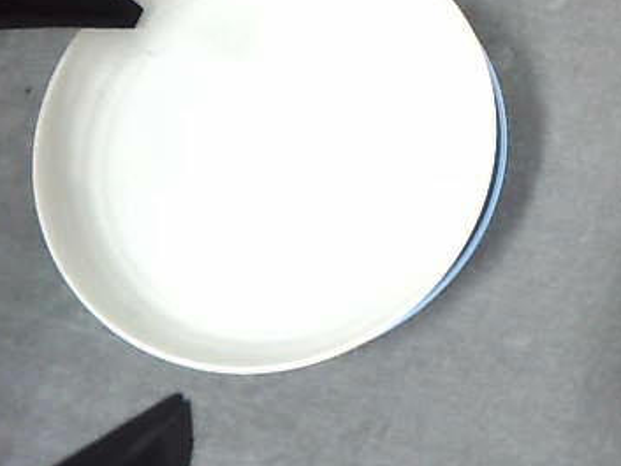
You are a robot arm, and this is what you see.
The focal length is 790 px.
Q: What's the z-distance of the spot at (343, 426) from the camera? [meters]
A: Approx. 0.345 m
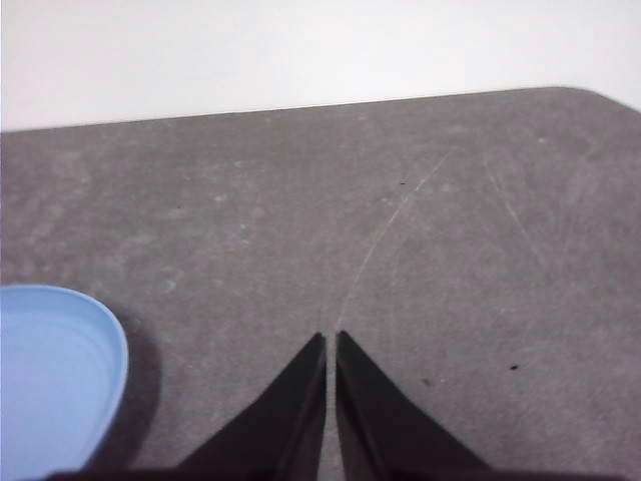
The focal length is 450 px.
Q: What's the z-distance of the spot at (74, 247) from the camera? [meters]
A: Approx. 0.394 m
